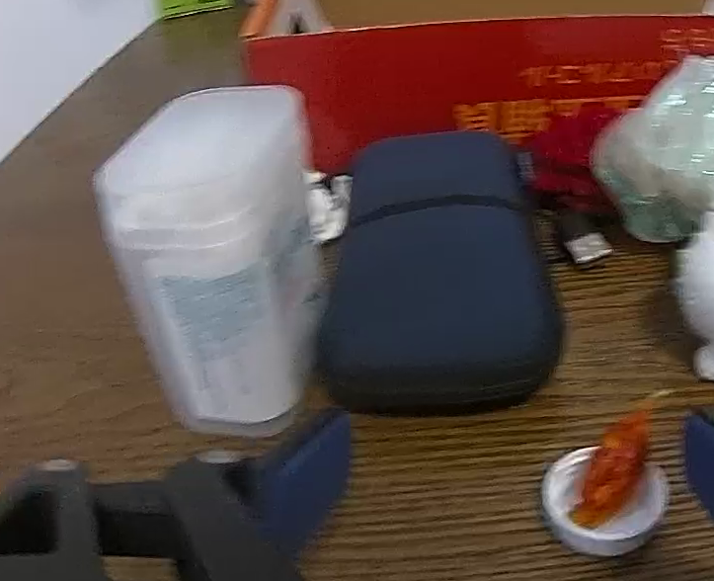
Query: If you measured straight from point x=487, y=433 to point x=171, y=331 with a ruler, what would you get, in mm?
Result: 92 mm.
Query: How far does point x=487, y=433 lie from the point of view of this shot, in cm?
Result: 20.5 cm.
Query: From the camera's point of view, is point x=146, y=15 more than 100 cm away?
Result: No.
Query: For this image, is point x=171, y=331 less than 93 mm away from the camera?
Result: No.
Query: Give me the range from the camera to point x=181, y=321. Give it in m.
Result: 0.188 m.
